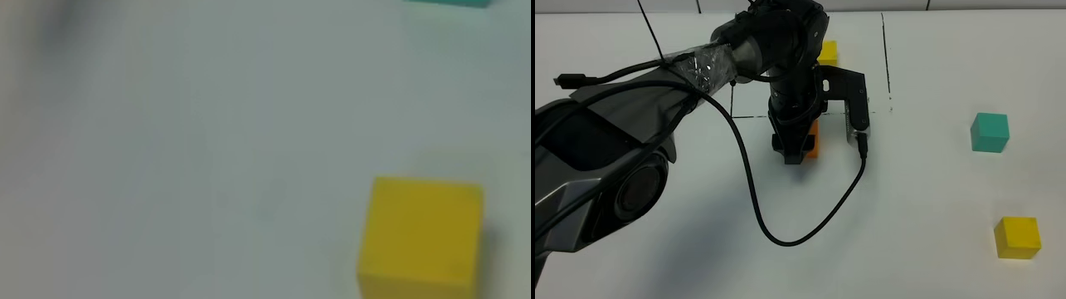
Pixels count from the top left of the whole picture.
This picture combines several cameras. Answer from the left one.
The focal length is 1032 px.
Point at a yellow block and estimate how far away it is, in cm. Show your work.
Position in the image: (421, 249)
Endpoints: (360, 249), (480, 258)
Apparent span = √((480 - 360)² + (258 - 249)²) = 120 px
True span ≈ 3.7 cm
Distance = focal length × true span / apparent span = 1032 × 3.7 / 120 = 31.8 cm
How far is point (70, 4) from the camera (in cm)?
45.0
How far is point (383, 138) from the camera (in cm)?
39.3
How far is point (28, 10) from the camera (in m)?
0.449
